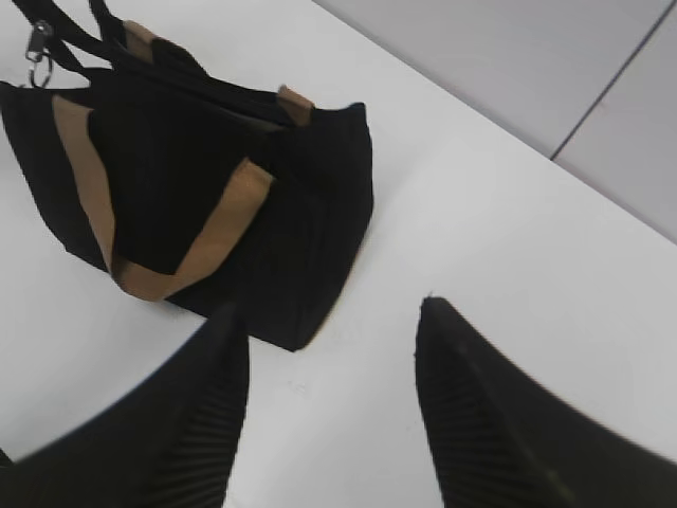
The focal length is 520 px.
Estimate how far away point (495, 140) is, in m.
0.571
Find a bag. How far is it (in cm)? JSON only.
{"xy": [209, 191], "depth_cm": 34.4}
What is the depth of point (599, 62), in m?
0.486
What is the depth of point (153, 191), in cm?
35.2
